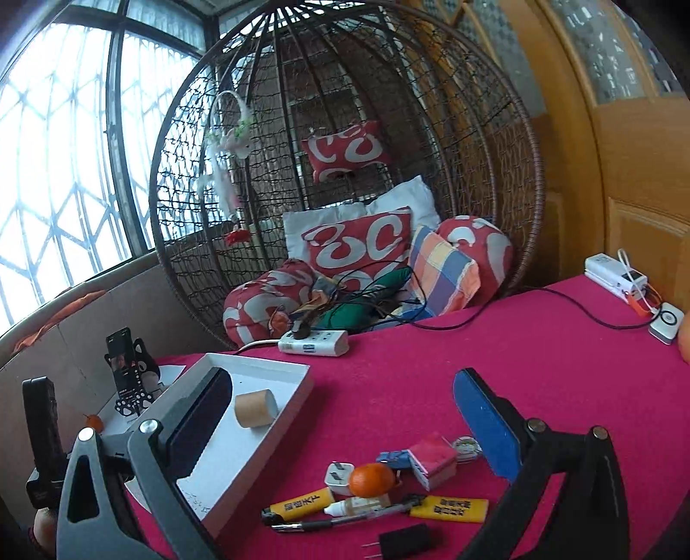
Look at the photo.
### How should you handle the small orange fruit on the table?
Grip it gently so that it doesn't get squashed or bruised.

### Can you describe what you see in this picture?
A gripper reaches over a bright pink surface holding a white tray and a cluster of small items, with a woven hanging-style chair full of cushions and cables behind it.

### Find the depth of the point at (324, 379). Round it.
About 16 inches from the camera.

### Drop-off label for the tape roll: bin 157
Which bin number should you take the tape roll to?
The tape roll should go to bin 157.

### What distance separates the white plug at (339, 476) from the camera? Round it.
I'd estimate 8 inches.

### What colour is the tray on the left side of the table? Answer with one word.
White

